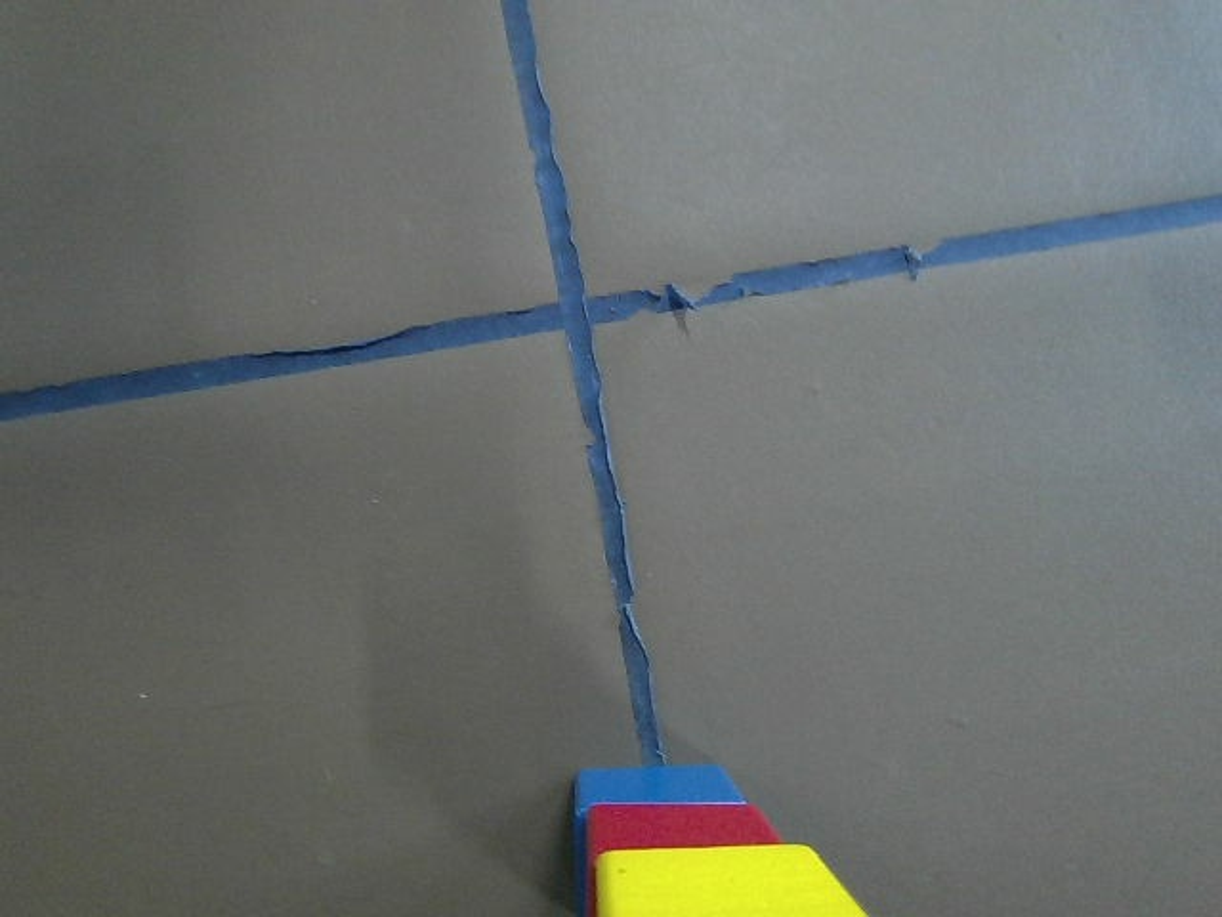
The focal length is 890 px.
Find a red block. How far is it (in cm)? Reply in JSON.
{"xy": [638, 826], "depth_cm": 23.8}
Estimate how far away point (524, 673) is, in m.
0.305
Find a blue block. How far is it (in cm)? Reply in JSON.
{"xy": [676, 782], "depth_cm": 28.1}
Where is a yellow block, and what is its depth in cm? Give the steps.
Pixel: (631, 879)
Edge pixels: (596, 880), (837, 880)
Size in the image = 837 - 596 = 241 px
Real size ~ 5.5 cm
Depth = focal length * real size / size in the image = 890 * 5.5 / 241 = 20.3 cm
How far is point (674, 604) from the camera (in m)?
0.310
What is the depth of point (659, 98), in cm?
33.0
